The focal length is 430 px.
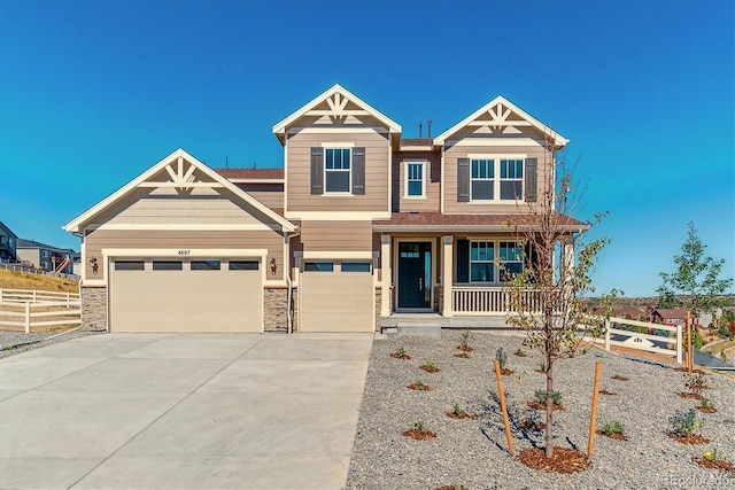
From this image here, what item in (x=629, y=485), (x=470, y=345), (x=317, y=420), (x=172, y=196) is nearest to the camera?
(x=629, y=485)

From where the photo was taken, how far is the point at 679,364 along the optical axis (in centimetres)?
1012

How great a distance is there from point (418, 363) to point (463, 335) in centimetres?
269

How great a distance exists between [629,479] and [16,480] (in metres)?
6.30

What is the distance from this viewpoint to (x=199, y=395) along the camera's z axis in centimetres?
712

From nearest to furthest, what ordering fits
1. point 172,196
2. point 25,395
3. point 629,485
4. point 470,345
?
1. point 629,485
2. point 25,395
3. point 470,345
4. point 172,196

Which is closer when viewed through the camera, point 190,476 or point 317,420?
point 190,476

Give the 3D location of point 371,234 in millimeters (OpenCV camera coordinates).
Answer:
(127, -327, 13609)

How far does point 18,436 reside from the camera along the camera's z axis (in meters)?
5.48

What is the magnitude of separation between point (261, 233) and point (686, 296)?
726 inches

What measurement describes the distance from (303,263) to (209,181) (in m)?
3.78

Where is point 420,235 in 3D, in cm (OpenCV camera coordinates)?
(168, -29, 1356)

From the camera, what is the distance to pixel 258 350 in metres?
10.6

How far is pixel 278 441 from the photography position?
17.5ft

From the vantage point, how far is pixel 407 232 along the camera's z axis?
1291cm

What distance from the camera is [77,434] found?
18.2 feet

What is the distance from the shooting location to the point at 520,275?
4770mm

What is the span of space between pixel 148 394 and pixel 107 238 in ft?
25.2

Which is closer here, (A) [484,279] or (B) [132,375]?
(B) [132,375]

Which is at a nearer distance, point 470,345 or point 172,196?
point 470,345

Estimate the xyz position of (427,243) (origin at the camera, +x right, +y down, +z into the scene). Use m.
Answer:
(2.00, -0.04, 14.32)

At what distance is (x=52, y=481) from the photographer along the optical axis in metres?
4.41

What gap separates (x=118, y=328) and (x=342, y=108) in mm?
9745
